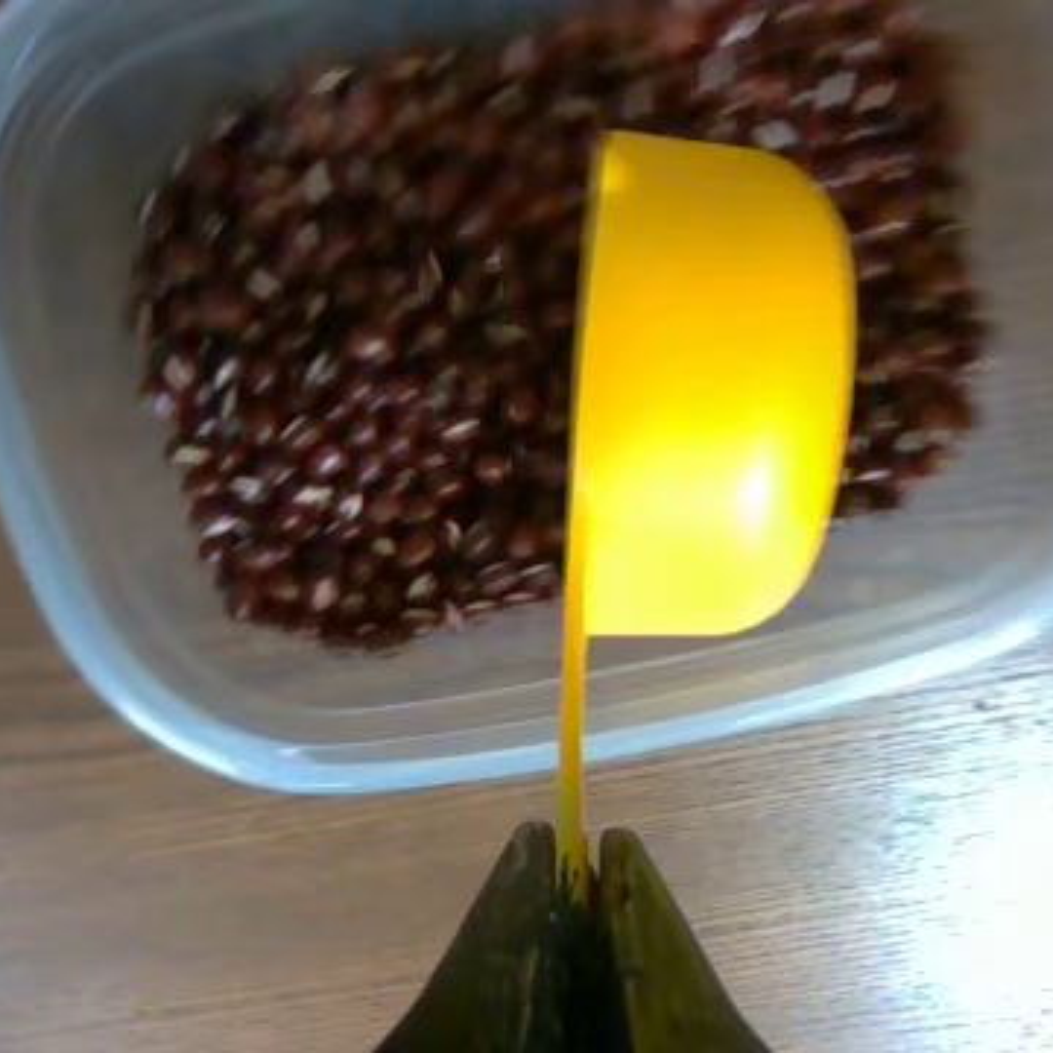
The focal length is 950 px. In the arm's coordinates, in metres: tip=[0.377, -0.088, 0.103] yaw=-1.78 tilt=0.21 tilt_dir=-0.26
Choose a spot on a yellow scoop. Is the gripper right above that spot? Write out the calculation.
Yellow scoop: pixel (718, 337)
Spot straight below the gripper: (585, 568)
Error right in the picture ≈ 0.015 m
Error up in the picture ≈ 0.051 m
Picture right, in the arm's axes = (cos(yaw), sin(yaw)) = (cos(-1.78), sin(-1.78)) = (-0.208, -0.978)
Picture up, in the arm's axes = (-sin(yaw), cos(yaw)) = (0.978, -0.208)
Move = error right · picture right + error up · picture up = 0.015 · (-0.208, -0.978) + 0.051 · (0.978, -0.208) = (0.047, -0.025) m
New position = tip + move = (0.377, -0.088) + (0.047, -0.025) = (0.424, -0.113) m
Distance to move = √(0.047² + (-0.025)²) = 0.053 m
Lined up (within 0.02 m)? 0.053 ≥ 0.02, so no
